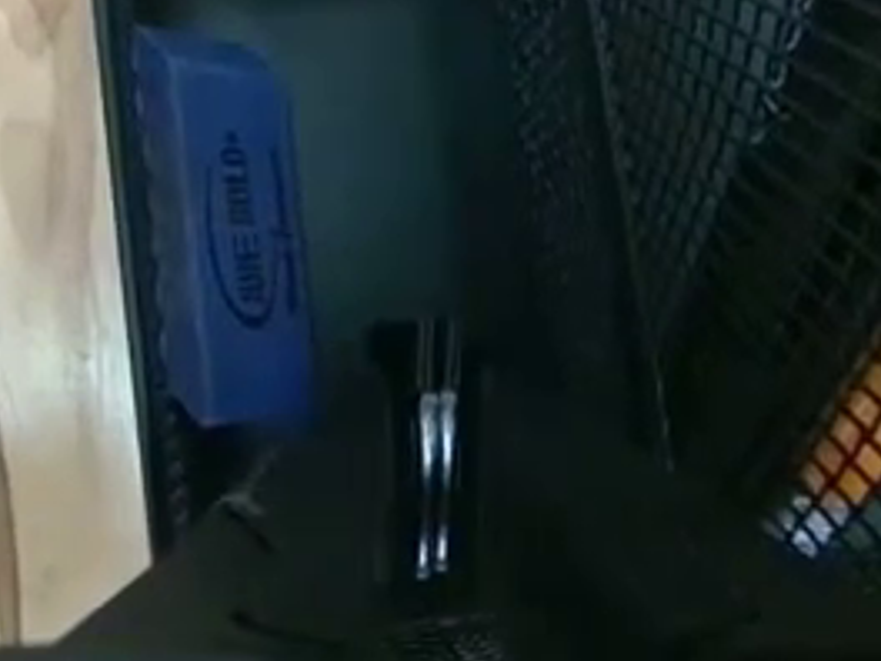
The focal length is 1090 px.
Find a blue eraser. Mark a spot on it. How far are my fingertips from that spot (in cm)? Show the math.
Where the fingertips would meet: at (455, 426), depth ≈ 10.9 cm
Blue eraser: at (225, 272), depth ≈ 13.1 cm
Forward = object depth − fingertip depth = 13.1 − 10.9 = 2.2 cm
Right of the fingertips ≈ -2.5 cm
Down from the fingertips ≈ -1.5 cm
Straight-line distance = √(forward² + right² + down²) = √(2.2² + (-2.5)² + (-1.5)²) = 3.7 cm
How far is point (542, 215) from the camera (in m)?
0.150
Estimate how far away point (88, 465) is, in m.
0.147
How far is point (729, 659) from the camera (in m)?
0.058
